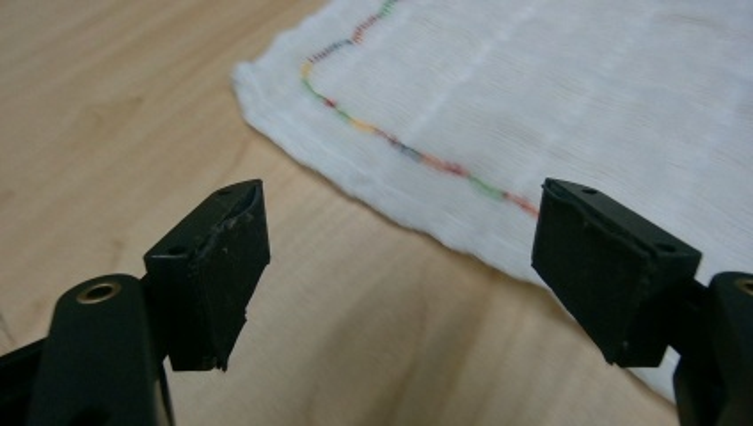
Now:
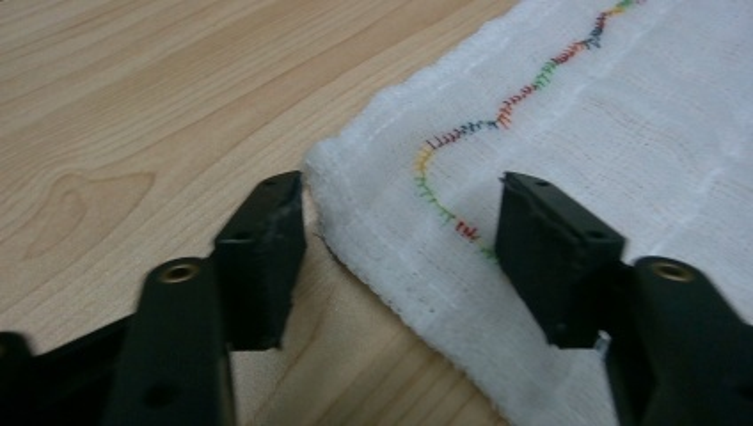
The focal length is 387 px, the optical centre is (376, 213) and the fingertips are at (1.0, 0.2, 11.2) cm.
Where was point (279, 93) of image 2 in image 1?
[215, 43]
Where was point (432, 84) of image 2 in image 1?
[312, 25]
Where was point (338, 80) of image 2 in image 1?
[252, 32]
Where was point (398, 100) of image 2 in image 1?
[290, 37]
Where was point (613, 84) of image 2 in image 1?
[432, 7]
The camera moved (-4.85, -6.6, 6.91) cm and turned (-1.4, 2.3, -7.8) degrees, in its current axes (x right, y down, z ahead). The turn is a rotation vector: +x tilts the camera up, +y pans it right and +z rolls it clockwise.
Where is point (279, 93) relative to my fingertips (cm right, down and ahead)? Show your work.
In image 1: (215, 43)
Lens distortion: small
Corrected for the turn = (215, 43) rotated by (1.4, -2.3, 7.8) degrees = (221, 7)
Parallax in y = 7 − 93 = -86 px
Pixels from centre = 7 − 213 = -206 px
Depth = (focal length × move down − pixels from centre × move ahead) ÷ parallax = (387 × (-6.6) − (-206) × 6.91) ÷ (-86) = (-2554.2 − (-1423.46)) ÷ (-86) = -1130.74 ÷ (-86) = 13.1 cm
Right of the camera = (x − centre x) × depth ÷ focal length = (279 − 376) × 13.1 ÷ 387 = -3.3 cm
Down from the camera = (y − centre y) × depth ÷ focal length = (93 − 213) × 13.1 ÷ 387 = -4.1 cm
From the fingertips = (right, down, depth) − fingertips = (-3.3, -4.1, 13.1) − (1.0, 0.2, 11.2) = (-4.3, -4.3, 1.9) cm
Between the fingers? no
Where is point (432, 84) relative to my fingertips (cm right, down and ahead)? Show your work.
In image 1: (312, 25)
Lens distortion: small
Corrected for the turn = (312, 25) rotated by (1.4, -2.3, 7.8) degrees = (322, 4)
Parallax in x = 322 − 432 = -110 px
Pixels from centre = 322 − 376 = -54 px
Depth = (focal length × move right − pixels from centre × move ahead) ÷ parallax = (387 × (-4.85) − (-54) × 6.91) ÷ (-110) = (-1876.95 − (-373.14)) ÷ (-110) = -1503.81 ÷ (-110) = 13.7 cm
Right of the camera = (x − centre x) × depth ÷ focal length = (432 − 376) × 13.7 ÷ 387 = 2.0 cm
Down from the camera = (y − centre y) × depth ÷ focal length = (84 − 213) × 13.7 ÷ 387 = -4.6 cm
From the fingertips = (right, down, depth) − fingertips = (2.0, -4.6, 13.7) − (1.0, 0.2, 11.2) = (1.0, -4.8, 2.5) cm
Between the fingers? no
